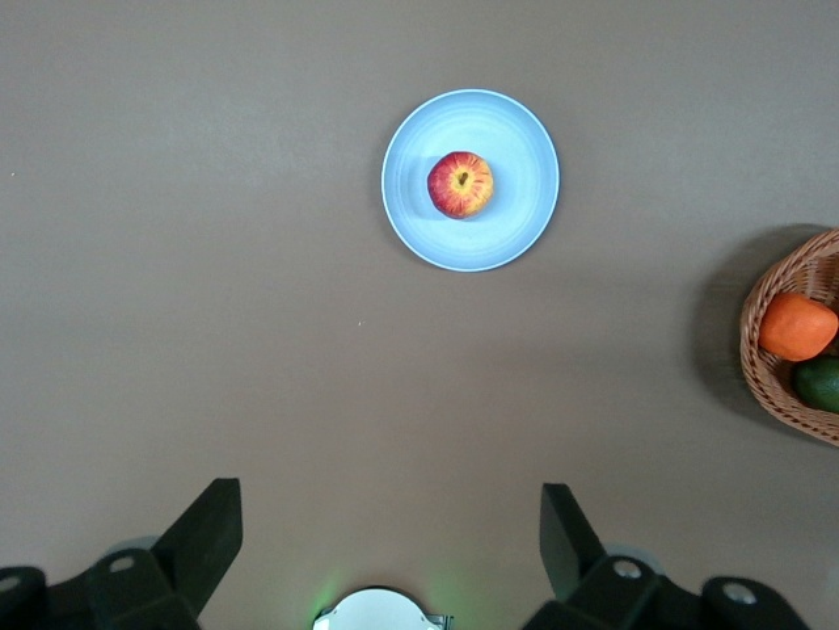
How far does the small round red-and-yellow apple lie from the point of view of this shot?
about 532 millimetres
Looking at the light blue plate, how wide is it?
about 199 millimetres
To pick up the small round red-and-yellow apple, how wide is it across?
about 69 millimetres
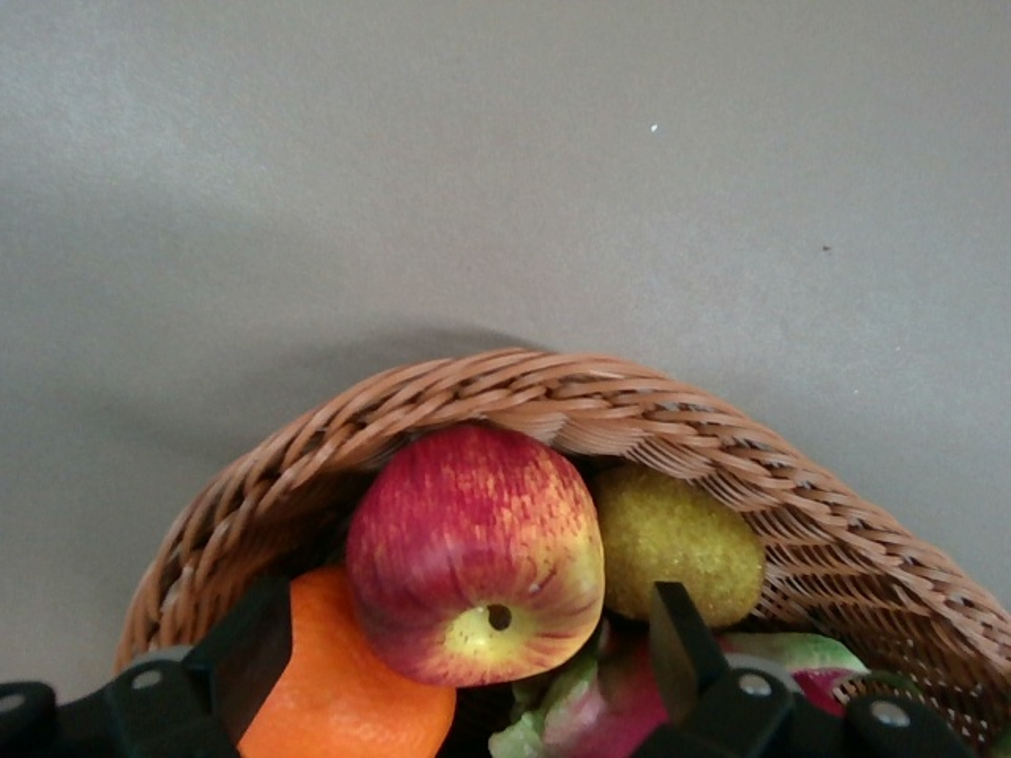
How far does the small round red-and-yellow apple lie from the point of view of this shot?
about 144 millimetres
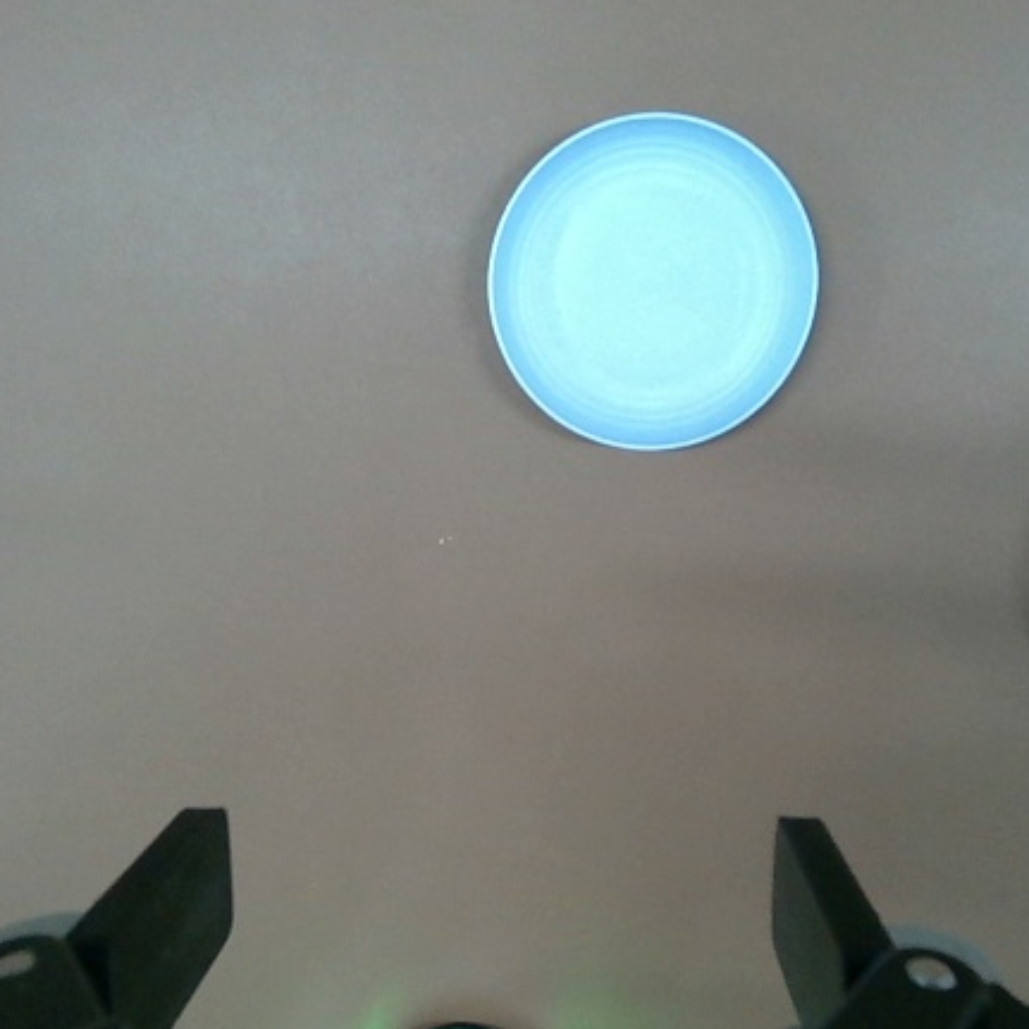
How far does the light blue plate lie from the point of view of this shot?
about 574 millimetres
